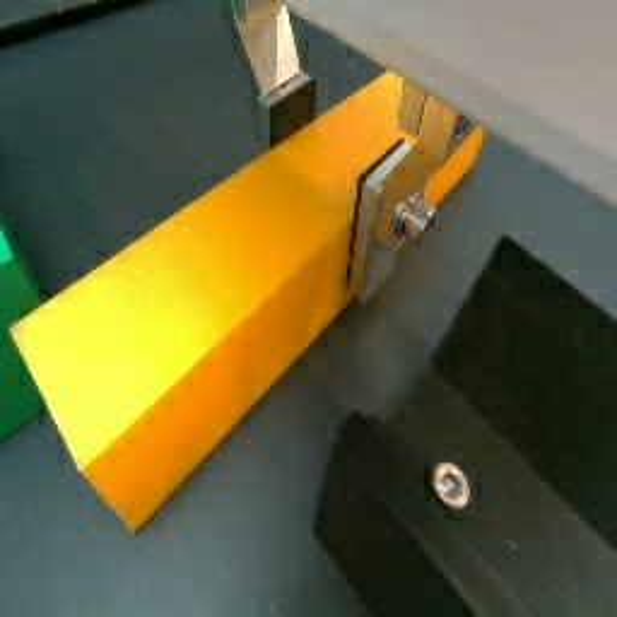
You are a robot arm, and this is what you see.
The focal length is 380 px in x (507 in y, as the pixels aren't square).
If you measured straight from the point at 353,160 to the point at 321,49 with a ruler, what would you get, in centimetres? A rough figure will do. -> Close to 15 centimetres.
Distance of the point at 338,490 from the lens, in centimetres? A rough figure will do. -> That's 8 centimetres.
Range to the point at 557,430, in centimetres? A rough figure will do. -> That's 11 centimetres.
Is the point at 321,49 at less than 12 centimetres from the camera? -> No
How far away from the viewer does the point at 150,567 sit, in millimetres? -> 102 millimetres, roughly.
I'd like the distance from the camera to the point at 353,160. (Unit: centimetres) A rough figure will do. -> Roughly 13 centimetres from the viewpoint.
